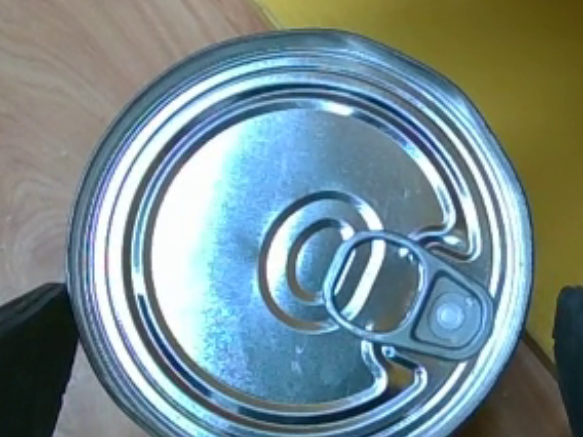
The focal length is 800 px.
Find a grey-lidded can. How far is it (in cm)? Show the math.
Position in the image: (300, 228)
Edges: (138, 420), (463, 95)
Span in the image = √((463 - 138)² + (420 - 95)²) = 460 px
True span ≈ 8.2 cm
Distance from the camera = focal length × true span / span in the image = 800 × 8.2 / 460 = 14.3 cm
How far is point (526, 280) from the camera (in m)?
0.144
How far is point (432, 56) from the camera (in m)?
0.261
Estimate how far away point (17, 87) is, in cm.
26.7
